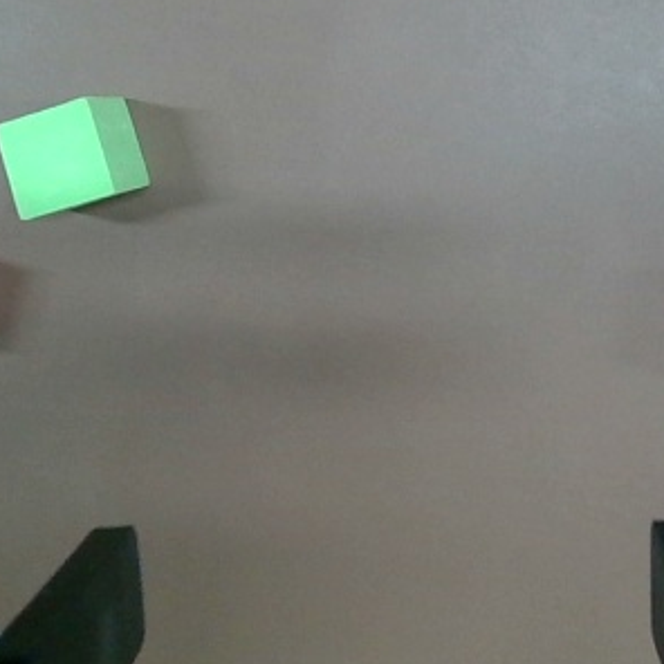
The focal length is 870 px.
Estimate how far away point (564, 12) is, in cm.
54.7
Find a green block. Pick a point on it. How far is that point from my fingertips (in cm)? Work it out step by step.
Where the fingertips would meet: at (399, 534), depth ≈ 16.4 cm
Green block: at (70, 153), depth ≈ 50.8 cm
Forward = object depth - fingertip depth = 50.8 - 16.4 = 34.4 cm
Right of the fingertips ≈ -21.6 cm
Down from the fingertips ≈ -9.8 cm
Total distance = √(forward² + right² + down²) = √(34.4² + (-21.6)² + (-9.8)²) = 41.8 cm
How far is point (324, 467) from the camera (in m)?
0.589
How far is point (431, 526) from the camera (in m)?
0.593
